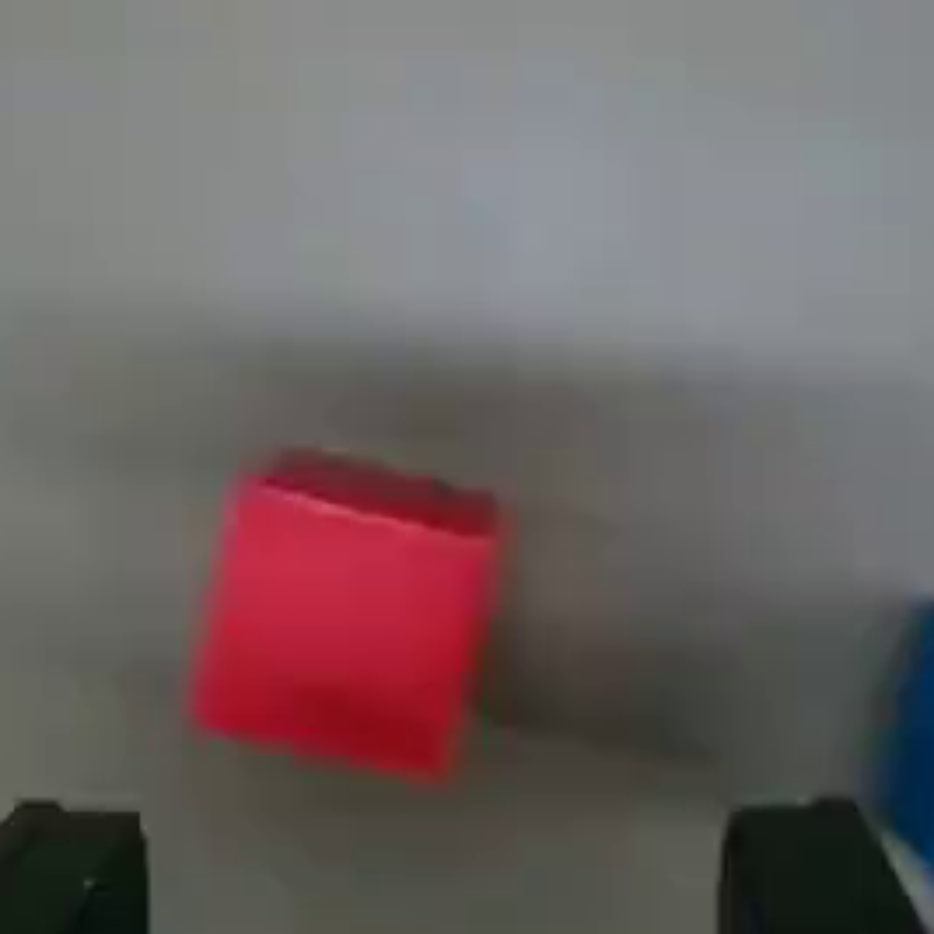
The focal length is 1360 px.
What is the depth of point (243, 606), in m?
0.251
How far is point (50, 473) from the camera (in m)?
0.297
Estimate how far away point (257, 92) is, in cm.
29.0
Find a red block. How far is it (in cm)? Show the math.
Pixel: (351, 599)
Edge pixels: (216, 583), (480, 639)
Apparent span = √((480 - 216)² + (639 - 583)²) = 270 px
Real span ≈ 5.0 cm
Distance from the camera = focal length · real span / apparent span = 1360 · 5.0 / 270 = 25.2 cm
